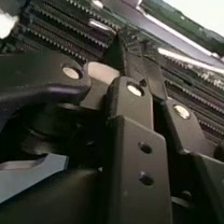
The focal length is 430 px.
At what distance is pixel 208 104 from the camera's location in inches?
7.37

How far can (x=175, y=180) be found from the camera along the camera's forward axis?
10.6cm

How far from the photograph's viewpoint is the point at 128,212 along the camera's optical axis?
73mm

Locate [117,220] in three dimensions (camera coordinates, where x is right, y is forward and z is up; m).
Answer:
(0.001, 0.070, -0.017)

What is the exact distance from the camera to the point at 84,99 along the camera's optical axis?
113 millimetres

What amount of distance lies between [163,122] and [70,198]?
48 millimetres

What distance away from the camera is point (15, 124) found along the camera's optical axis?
0.10 meters

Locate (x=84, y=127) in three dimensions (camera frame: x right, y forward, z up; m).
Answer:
(-0.007, 0.113, -0.004)

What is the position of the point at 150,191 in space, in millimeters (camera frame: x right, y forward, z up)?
(7, 81, -15)

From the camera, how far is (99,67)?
13.0cm

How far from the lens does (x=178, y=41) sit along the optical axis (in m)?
0.17

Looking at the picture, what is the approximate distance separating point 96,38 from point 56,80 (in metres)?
0.07

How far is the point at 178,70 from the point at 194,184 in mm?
84

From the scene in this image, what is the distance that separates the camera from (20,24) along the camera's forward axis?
0.519ft

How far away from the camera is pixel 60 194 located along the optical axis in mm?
80
